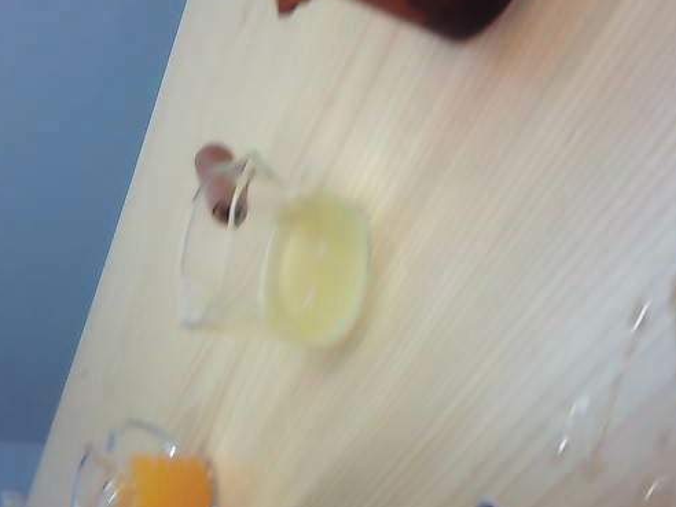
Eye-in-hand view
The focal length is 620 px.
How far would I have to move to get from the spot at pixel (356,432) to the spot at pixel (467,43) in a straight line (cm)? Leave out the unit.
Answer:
13
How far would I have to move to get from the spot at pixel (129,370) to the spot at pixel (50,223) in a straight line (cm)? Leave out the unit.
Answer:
145
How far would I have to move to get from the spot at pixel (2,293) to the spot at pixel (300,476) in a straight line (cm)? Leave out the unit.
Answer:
196
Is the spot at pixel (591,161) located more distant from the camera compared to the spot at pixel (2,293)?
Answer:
no
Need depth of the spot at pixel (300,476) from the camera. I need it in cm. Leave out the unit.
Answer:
24
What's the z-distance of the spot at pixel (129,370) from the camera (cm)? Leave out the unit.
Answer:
52
